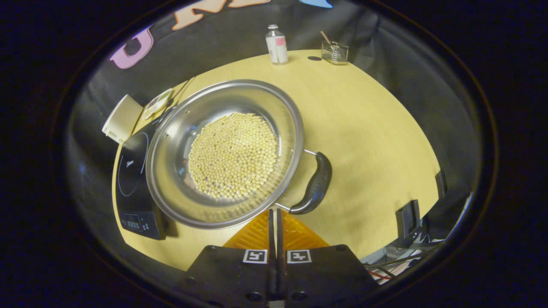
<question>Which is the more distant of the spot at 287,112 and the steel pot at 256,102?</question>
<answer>The steel pot at 256,102 is farther.</answer>
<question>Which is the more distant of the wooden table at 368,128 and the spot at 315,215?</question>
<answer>The wooden table at 368,128 is farther.</answer>
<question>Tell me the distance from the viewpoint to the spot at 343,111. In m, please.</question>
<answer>The camera is 0.256 metres from the spot at 343,111.</answer>
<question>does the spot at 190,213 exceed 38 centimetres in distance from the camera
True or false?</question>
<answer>False.</answer>
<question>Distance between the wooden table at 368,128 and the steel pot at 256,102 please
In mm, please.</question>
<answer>235 millimetres</answer>
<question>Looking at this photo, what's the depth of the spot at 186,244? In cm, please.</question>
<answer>Depth: 17.5 centimetres.</answer>
